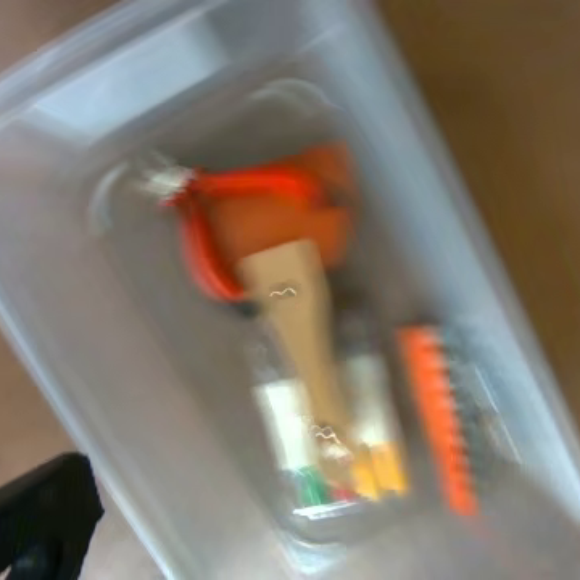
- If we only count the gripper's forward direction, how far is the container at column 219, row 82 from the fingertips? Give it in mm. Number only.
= 256
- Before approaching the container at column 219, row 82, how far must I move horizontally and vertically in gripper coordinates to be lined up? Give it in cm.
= 7.3 to the left, then 5.4 up
